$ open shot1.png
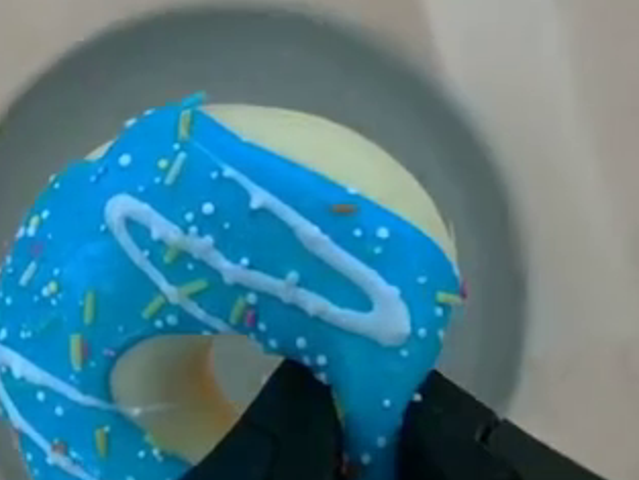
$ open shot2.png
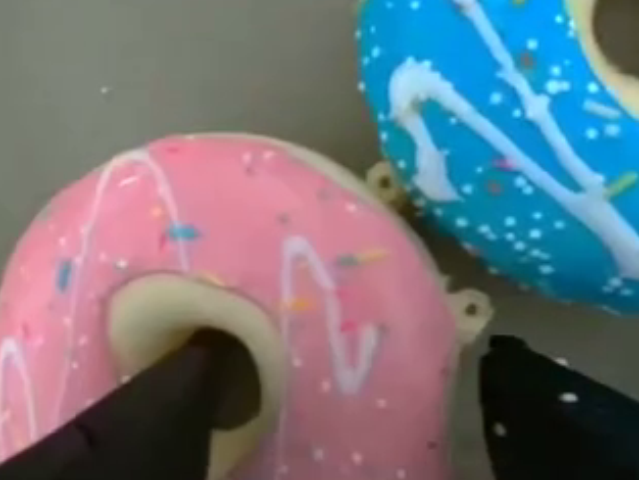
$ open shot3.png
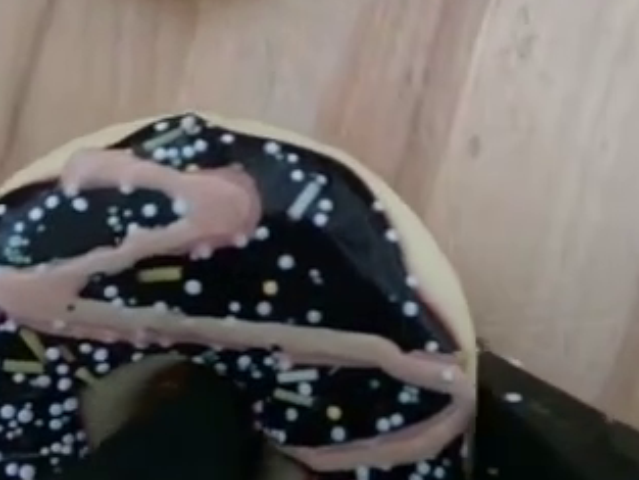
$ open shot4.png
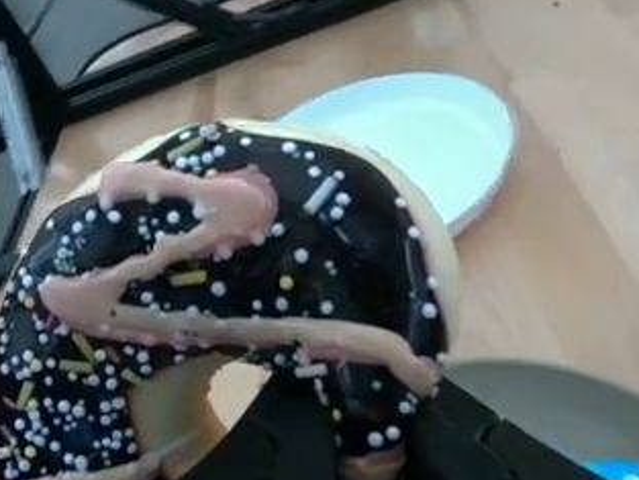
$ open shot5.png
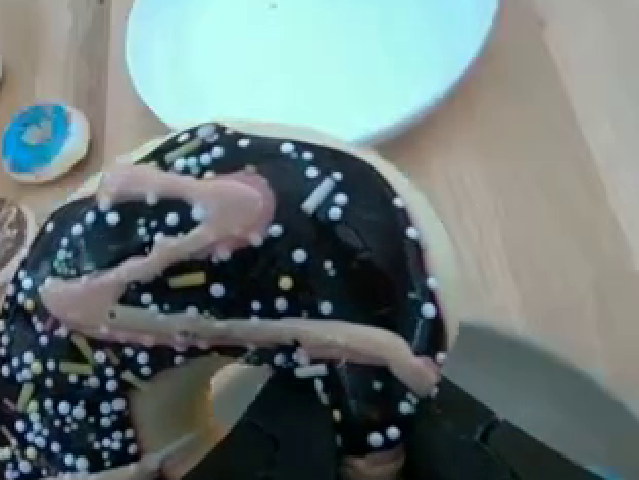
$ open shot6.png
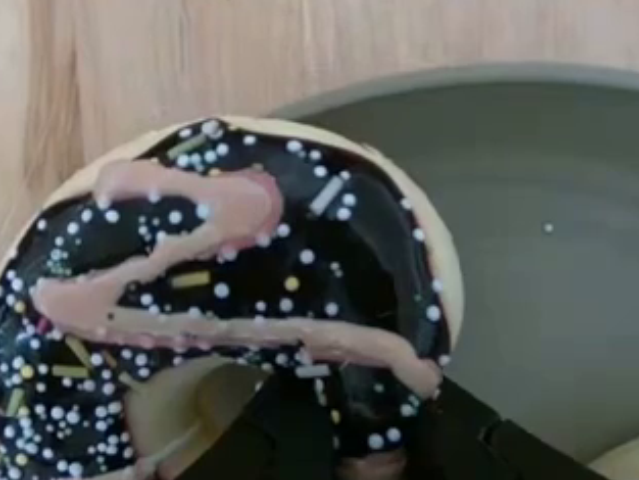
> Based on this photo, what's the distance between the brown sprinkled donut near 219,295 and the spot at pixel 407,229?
2.5 cm
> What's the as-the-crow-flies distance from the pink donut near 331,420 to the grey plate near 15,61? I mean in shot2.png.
10.0 cm
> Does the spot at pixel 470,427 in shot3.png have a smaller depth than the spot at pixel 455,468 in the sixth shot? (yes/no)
no
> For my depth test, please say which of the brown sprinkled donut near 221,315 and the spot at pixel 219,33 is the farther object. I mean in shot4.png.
the spot at pixel 219,33
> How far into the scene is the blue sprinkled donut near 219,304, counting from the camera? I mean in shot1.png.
8.9 cm
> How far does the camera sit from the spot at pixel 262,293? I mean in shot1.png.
8.7 cm
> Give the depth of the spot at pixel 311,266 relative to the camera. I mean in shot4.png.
8.3 cm
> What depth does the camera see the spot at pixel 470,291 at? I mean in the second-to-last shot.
27.5 cm
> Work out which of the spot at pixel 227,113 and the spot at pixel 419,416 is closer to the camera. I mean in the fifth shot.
the spot at pixel 419,416
